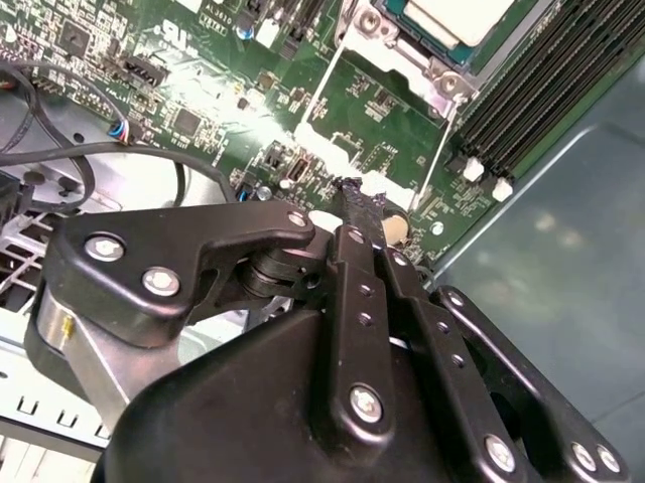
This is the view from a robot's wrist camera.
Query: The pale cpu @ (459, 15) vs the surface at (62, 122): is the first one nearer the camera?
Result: yes
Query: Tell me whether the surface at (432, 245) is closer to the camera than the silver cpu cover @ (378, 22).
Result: no
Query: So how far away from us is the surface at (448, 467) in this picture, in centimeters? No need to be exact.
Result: Roughly 7 centimeters from the viewpoint.
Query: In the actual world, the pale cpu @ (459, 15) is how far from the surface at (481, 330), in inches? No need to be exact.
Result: It's about 5 inches.
